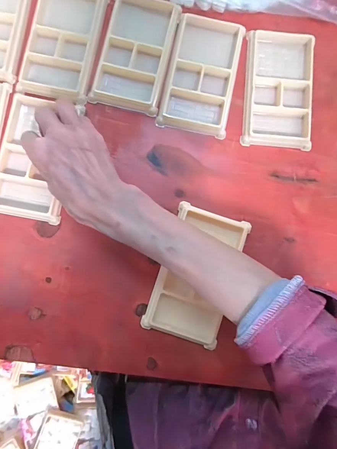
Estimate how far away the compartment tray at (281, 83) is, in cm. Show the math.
Endpoints: (283, 32), (275, 147)
Real span ≈ 13.3 cm
Span in the image = sqrt((283 - 275)^2 + (147 - 32)^2) = 115 px
Focal length ≈ 290 px
Depth = focal length * real span / span in the image = 290 * 13.3 / 115 = 33.5 cm
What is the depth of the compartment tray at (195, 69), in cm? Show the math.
Endpoints: (212, 18), (189, 130)
Real span ≈ 13.1 cm
Span in the image = sqrt((212 - 189)^2 + (130 - 18)^2) = 114 px
Depth = focal length * real span / span in the image = 290 * 13.1 / 114 = 33.3 cm
